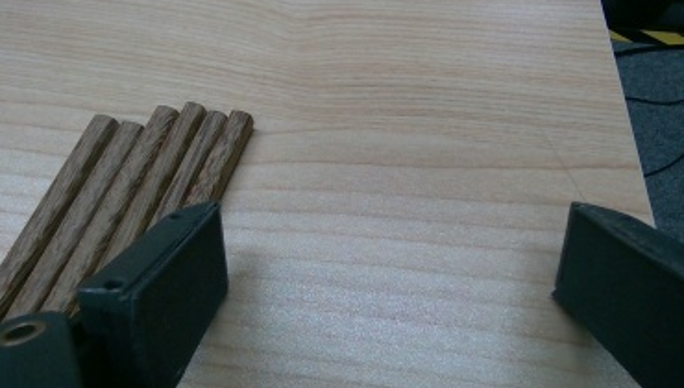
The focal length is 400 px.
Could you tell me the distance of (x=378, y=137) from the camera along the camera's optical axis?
0.123 meters

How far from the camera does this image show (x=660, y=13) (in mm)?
1006

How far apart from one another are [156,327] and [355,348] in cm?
4.7

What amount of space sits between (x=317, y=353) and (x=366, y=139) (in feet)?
0.205

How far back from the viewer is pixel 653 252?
0.063m

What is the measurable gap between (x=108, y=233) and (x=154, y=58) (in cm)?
7.0

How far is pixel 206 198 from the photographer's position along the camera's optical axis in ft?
0.358

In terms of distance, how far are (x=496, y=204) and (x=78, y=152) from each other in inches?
4.68

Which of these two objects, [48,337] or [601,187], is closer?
[48,337]

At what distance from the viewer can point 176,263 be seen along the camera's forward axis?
6.8 cm

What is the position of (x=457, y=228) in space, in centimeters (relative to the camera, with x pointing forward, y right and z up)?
(10.7, 3.1, -0.9)

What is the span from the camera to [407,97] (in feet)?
0.427

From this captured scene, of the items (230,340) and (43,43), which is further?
(43,43)

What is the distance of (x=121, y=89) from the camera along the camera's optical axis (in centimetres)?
13.6

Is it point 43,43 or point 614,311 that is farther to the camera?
point 43,43

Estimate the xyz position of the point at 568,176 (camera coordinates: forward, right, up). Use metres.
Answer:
(0.114, 0.066, 0.005)

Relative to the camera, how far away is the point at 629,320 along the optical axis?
0.067m

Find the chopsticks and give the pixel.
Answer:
[111, 217]
